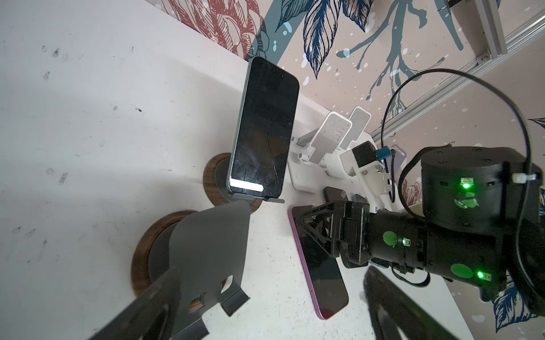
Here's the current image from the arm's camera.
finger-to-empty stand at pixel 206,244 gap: 7.0cm.
